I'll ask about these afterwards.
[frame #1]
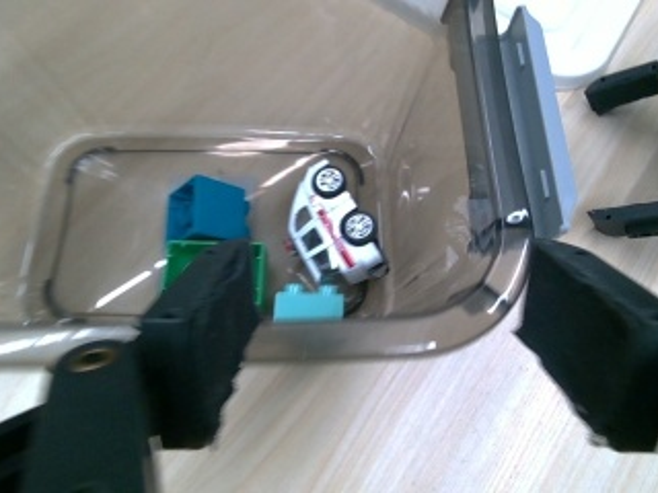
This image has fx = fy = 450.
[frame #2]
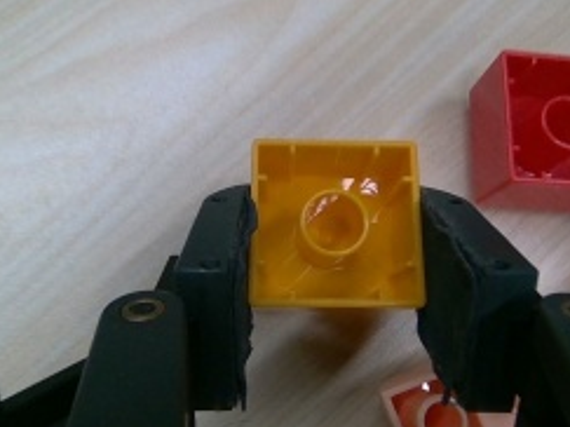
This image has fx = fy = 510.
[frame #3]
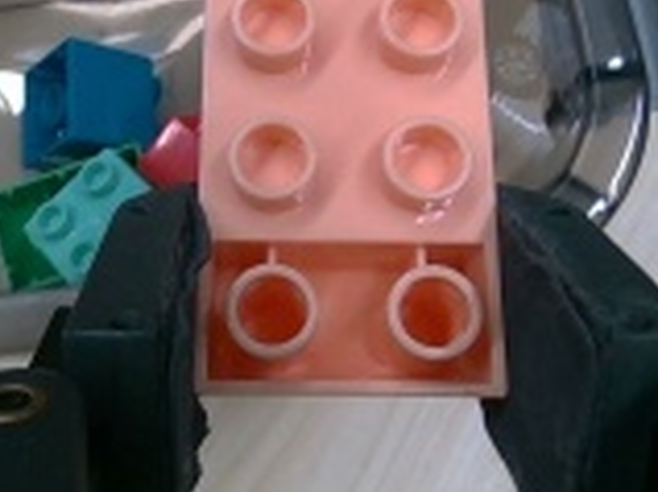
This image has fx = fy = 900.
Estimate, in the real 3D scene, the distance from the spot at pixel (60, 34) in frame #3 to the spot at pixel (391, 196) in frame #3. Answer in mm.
Approximately 221 millimeters.

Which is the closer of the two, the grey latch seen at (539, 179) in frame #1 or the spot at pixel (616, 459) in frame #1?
The grey latch seen at (539, 179) in frame #1.

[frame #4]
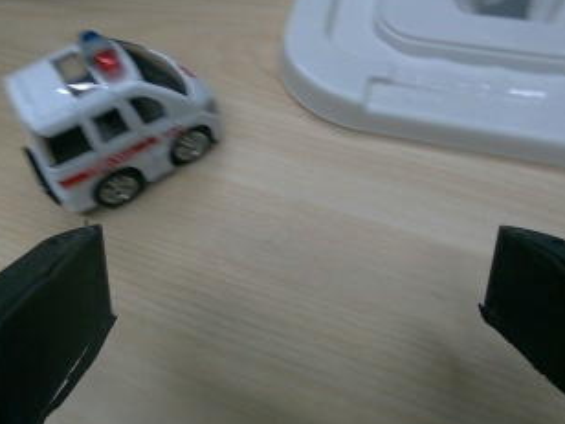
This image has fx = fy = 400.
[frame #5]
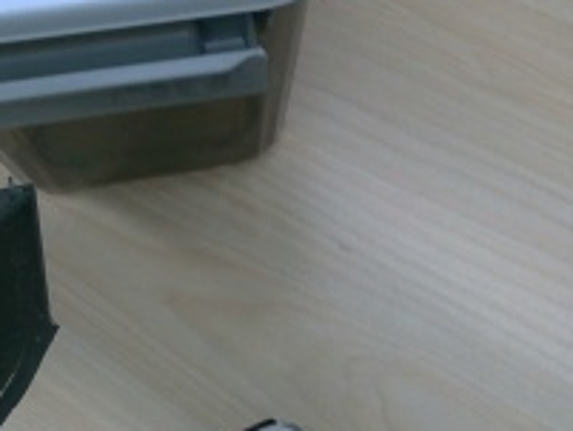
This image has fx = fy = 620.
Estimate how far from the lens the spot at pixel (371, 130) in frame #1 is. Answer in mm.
Approximately 281 millimeters.

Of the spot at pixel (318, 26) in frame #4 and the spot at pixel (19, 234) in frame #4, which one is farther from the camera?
The spot at pixel (318, 26) in frame #4.

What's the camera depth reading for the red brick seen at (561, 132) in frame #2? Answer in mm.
Approximately 118 millimeters.

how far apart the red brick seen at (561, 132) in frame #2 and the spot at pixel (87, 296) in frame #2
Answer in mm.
Approximately 117 millimeters.

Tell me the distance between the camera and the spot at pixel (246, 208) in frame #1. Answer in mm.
Approximately 247 millimeters.

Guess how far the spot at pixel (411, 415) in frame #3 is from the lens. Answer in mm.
Approximately 269 millimeters.

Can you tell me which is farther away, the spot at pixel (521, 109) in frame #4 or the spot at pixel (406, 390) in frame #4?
The spot at pixel (521, 109) in frame #4.

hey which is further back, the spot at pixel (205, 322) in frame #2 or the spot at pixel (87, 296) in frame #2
The spot at pixel (87, 296) in frame #2.

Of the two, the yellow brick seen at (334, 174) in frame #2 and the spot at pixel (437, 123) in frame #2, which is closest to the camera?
The yellow brick seen at (334, 174) in frame #2.

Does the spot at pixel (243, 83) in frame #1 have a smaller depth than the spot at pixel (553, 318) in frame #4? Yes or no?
No.

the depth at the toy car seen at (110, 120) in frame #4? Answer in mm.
Approximately 112 millimeters.

